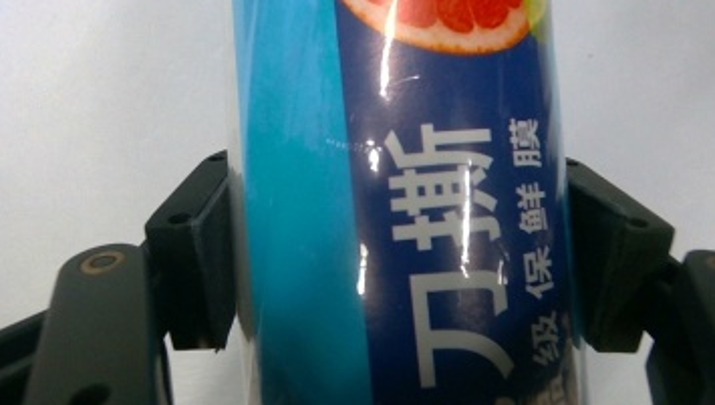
### Say the depth of the point at [349, 154]. Roughly is fine. Reply in plain English.
The depth is 7 cm.

### Does the point at [150, 164] or the roll located at [407, 198] sit farther from the camera? Reply in plain English.
That's the point at [150, 164].

### How far from the camera would you say the point at [480, 279] is? Roughly is fine. Reply in plain English.
7 cm.

